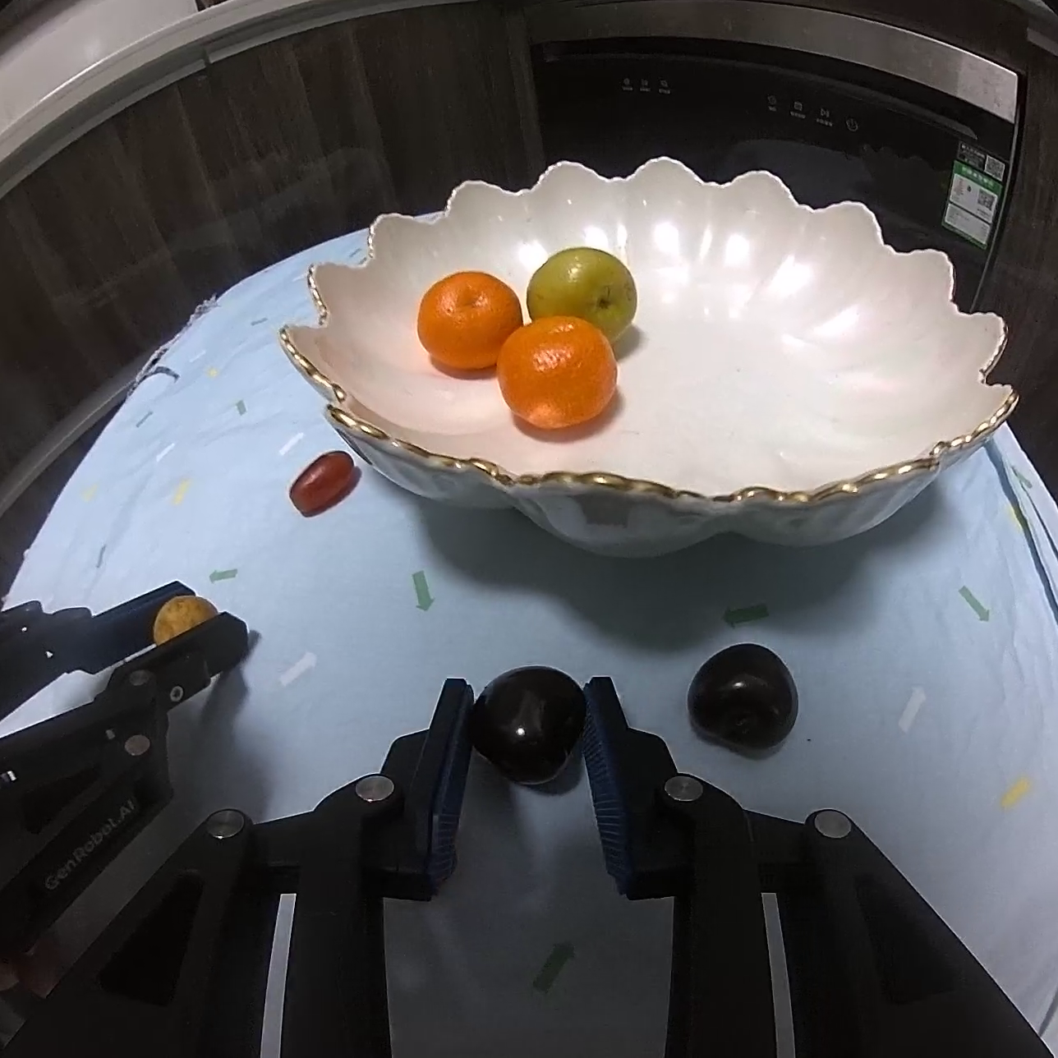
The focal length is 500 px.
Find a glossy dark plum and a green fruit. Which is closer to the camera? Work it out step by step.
Glossy dark plum: at (530, 724), depth: about 10.9 cm
Green fruit: at (583, 288), depth: about 17.9 cm
Compare the depths: 10.9 < 17.9
Closer: glossy dark plum
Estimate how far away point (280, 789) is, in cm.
12.7
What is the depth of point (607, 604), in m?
0.150
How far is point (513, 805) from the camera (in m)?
0.119
